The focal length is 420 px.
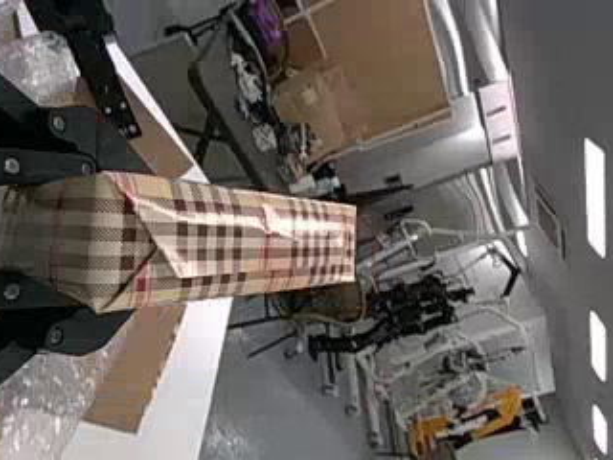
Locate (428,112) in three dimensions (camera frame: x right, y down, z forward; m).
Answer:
(1.078, -1.045, 3.632)

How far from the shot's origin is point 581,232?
4.223 meters

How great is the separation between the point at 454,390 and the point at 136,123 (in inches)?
206.98

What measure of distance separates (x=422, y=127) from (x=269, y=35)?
5.331 feet

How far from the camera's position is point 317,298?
2.269 m

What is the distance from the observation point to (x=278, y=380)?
9.154 ft

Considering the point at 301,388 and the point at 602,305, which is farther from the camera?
the point at 602,305

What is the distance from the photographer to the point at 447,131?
515.9 centimetres

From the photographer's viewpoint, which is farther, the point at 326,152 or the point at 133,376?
the point at 326,152

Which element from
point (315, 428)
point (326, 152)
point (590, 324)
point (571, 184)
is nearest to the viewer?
point (326, 152)

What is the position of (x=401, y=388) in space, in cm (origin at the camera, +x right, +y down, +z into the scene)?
(118.2, 197.2, 513.5)

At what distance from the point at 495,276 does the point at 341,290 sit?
440.2 centimetres

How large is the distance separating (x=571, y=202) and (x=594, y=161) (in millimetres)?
926

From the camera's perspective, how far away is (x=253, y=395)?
97.09 inches

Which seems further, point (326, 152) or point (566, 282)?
point (566, 282)

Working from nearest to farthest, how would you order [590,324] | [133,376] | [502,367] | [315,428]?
[133,376]
[315,428]
[590,324]
[502,367]

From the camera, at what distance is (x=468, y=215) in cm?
491.0

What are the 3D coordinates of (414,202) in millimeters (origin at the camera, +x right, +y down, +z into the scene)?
(1271, -327, 4837)

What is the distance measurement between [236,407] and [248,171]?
1464mm

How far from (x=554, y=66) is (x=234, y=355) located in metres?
3.499

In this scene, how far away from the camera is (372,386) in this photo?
4.496 m

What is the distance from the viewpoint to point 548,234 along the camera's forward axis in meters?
5.093

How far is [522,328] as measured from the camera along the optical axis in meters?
4.074
